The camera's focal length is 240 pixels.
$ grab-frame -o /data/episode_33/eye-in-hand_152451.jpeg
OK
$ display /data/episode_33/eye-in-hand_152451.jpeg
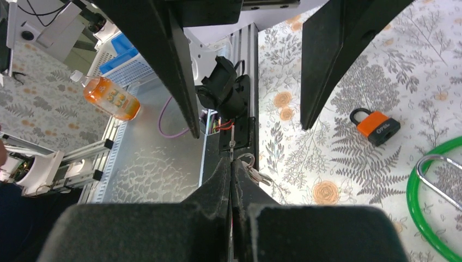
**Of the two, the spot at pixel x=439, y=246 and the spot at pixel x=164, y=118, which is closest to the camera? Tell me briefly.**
Looks like the spot at pixel x=439, y=246.

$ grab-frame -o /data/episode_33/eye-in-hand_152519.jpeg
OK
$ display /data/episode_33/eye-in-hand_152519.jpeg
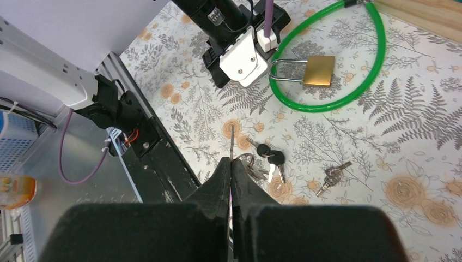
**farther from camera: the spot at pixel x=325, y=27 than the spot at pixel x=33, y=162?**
No.

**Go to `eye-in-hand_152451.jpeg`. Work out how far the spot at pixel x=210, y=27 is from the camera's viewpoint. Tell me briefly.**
It's roughly 70.9 centimetres from the lens.

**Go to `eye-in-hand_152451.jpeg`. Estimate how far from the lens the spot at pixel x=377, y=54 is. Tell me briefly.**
The depth is 43.5 centimetres.

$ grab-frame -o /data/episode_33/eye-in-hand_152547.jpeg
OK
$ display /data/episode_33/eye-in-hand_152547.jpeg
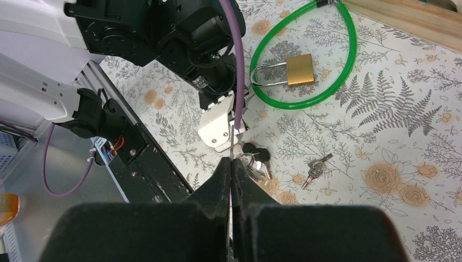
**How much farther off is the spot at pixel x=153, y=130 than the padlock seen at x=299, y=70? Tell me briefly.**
It's 12.1 centimetres deeper.

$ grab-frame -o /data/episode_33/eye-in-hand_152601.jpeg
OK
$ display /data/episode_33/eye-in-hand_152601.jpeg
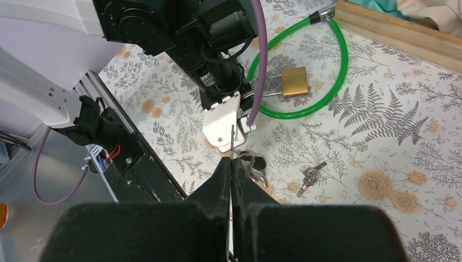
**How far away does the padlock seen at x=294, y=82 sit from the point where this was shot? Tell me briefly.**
About 43.4 centimetres from the camera.

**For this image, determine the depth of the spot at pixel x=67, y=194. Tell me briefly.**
58.2 centimetres, roughly.

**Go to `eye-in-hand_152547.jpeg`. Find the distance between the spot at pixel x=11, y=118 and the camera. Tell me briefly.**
The depth is 68.5 centimetres.

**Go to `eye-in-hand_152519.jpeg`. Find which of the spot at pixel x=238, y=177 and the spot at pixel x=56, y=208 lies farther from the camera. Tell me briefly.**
I'd go with the spot at pixel x=56, y=208.

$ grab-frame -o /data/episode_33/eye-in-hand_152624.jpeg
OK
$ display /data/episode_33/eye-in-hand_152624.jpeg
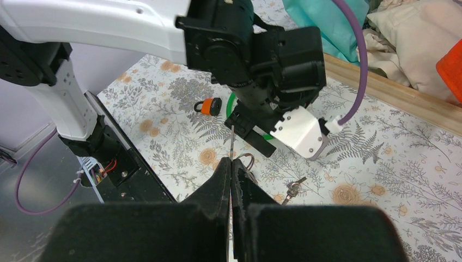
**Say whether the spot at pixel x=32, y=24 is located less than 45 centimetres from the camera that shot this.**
Yes.

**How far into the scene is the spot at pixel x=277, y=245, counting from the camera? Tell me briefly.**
I'd estimate 3.0 centimetres.

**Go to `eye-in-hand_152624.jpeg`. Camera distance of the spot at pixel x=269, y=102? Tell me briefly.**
Roughly 32.2 centimetres from the viewpoint.

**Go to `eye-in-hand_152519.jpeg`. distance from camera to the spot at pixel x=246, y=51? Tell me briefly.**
It's roughly 27.2 centimetres from the lens.

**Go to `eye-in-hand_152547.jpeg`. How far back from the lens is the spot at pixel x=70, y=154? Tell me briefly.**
Its depth is about 63.5 centimetres.

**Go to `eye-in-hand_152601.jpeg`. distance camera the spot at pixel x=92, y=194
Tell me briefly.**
Estimated at 54.9 centimetres.

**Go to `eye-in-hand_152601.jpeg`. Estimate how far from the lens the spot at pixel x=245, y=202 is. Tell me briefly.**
Looks like 7.7 centimetres.

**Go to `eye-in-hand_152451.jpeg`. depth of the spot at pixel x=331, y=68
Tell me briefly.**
The camera is 12.8 centimetres from the spot at pixel x=331, y=68.

